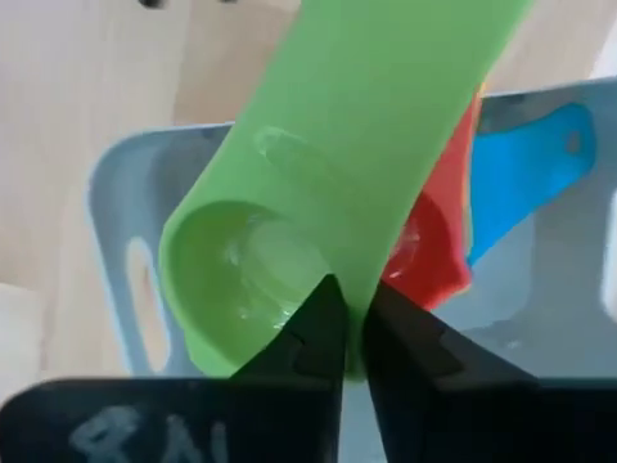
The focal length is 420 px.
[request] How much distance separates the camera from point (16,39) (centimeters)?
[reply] 18.7
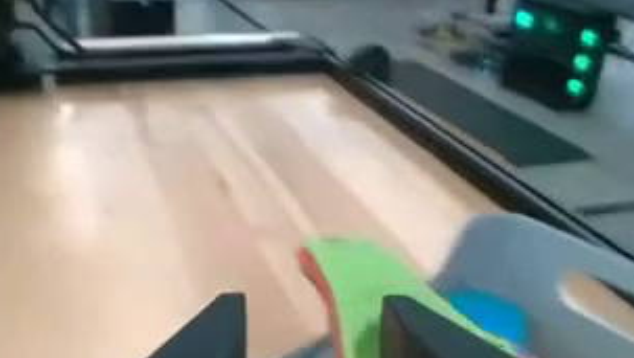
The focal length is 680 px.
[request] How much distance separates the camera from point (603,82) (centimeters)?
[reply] 404.0
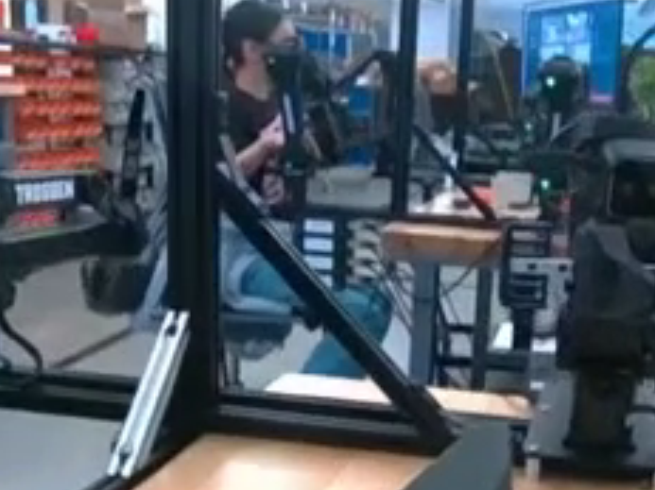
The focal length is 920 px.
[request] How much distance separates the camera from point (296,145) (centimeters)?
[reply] 236.2
